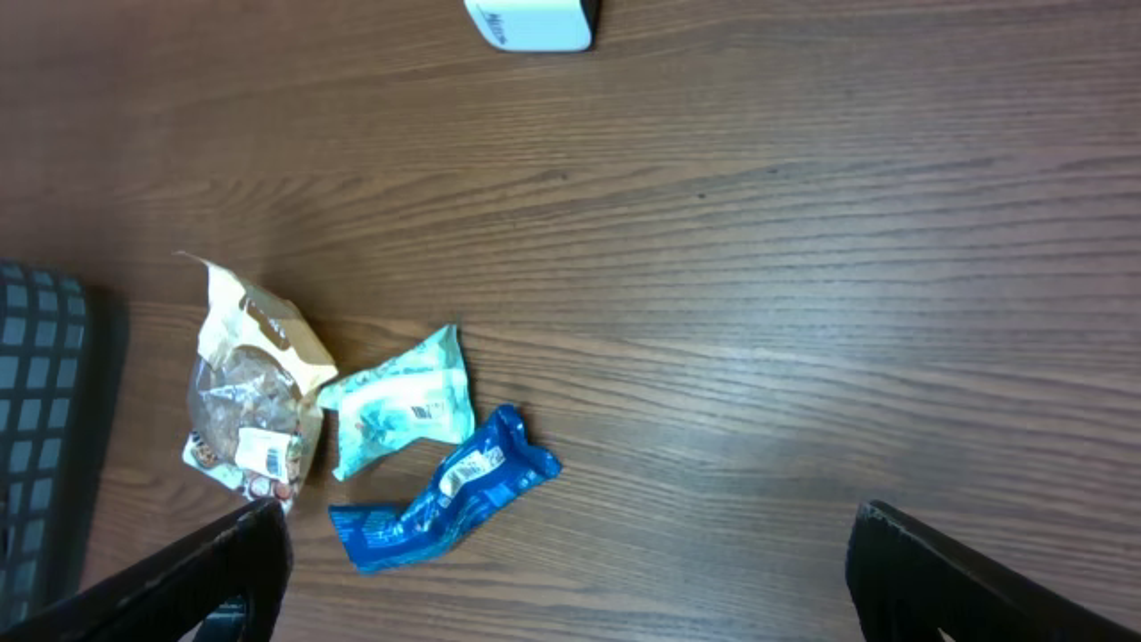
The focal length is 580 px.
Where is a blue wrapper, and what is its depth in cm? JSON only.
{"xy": [496, 466], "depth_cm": 38.0}
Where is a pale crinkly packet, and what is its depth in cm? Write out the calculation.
Location: (262, 368)
Edges: (192, 380), (316, 391)
Span in pixels = sqrt((316 - 192)^2 + (391 - 380)^2) = 124 px
Actual span ≈ 10.1 cm
Distance from the camera = focal length * actual span / span in pixels = 580 * 10.1 / 124 = 47.2 cm
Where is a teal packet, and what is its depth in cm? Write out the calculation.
Location: (402, 402)
Edges: (339, 420), (468, 379)
Span in pixels = sqrt((468 - 339)^2 + (420 - 379)^2) = 135 px
Actual span ≈ 9.8 cm
Distance from the camera = focal length * actual span / span in pixels = 580 * 9.8 / 135 = 42.1 cm
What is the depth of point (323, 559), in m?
0.460
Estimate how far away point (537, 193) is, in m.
0.429
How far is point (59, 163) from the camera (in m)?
0.659
